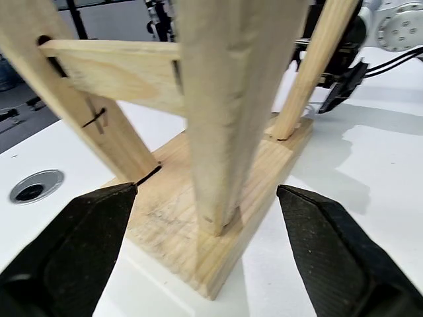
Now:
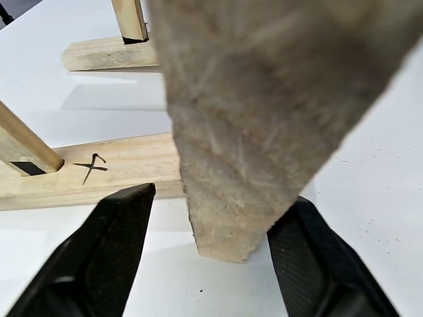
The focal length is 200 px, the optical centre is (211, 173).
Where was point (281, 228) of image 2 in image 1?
on the gripper
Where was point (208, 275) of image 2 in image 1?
out of view
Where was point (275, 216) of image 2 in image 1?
moved
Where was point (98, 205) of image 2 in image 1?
on the gripper
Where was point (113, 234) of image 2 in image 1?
on the gripper
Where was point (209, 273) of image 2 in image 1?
out of view
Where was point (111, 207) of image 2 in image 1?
on the gripper
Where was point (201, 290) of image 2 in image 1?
out of view
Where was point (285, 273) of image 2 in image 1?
on the gripper
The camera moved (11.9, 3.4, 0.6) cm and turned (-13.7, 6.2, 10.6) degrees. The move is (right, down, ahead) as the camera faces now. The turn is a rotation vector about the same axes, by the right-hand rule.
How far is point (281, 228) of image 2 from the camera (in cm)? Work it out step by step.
Match in image 1: it moves with the camera, so can't triangulate
Estimated depth ≈ 7.2 cm
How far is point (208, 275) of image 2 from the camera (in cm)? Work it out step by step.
Match in image 1: out of view, so can't triangulate
Estimated depth ≈ 11.1 cm
